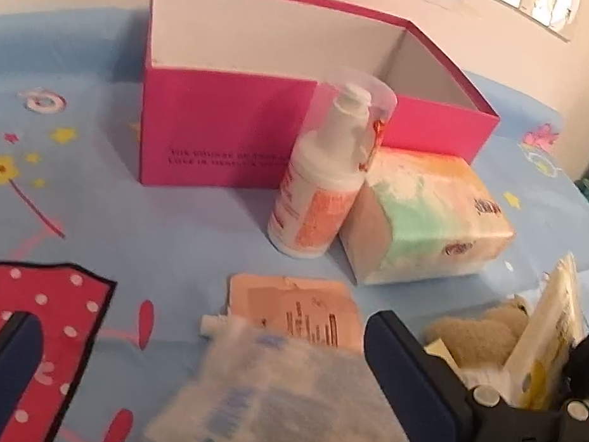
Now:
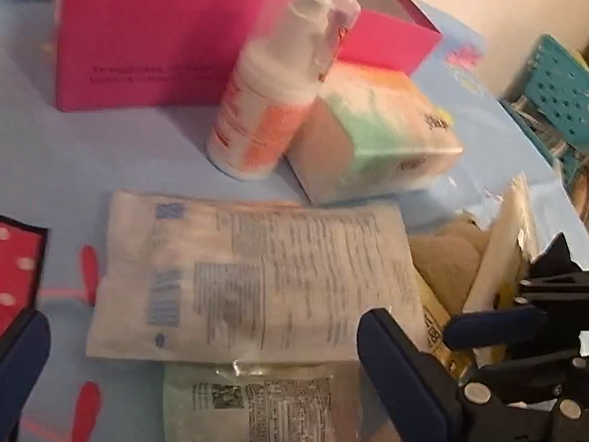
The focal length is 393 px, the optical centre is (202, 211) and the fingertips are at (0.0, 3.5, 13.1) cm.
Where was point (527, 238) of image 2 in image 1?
[570, 321]
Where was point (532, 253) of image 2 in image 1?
[575, 336]
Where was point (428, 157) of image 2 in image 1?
[475, 242]
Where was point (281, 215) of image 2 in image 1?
[323, 292]
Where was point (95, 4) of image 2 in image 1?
[171, 96]
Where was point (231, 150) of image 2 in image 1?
[285, 231]
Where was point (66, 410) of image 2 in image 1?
[99, 428]
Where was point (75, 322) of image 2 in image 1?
[124, 359]
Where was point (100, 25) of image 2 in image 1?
[176, 115]
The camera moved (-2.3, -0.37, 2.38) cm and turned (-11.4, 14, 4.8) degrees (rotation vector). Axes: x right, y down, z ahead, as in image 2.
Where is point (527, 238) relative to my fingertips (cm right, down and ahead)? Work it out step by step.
In image 1: (570, 321)
Lens distortion: too large to triangulate
Estimated depth: about 18.7 cm
Right of the camera: about 20.8 cm
Down from the camera: about 1.7 cm
Offset = (right, down, depth) - fingertips = (20.8, 1.7, 18.7) - (0.0, 3.5, 13.1) = (20.8, -1.8, 5.6) cm
Between the fingers? no
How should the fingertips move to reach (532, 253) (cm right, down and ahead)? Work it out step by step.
In image 1: (575, 336)
Lens distortion: too large to triangulate
Estimated depth: about 18.9 cm
Right of the camera: about 21.8 cm
Down from the camera: about 2.7 cm
Offset = (right, down, depth) - fingertips = (21.8, 2.7, 18.9) - (0.0, 3.5, 13.1) = (21.8, -0.8, 5.8) cm
Between the fingers? no
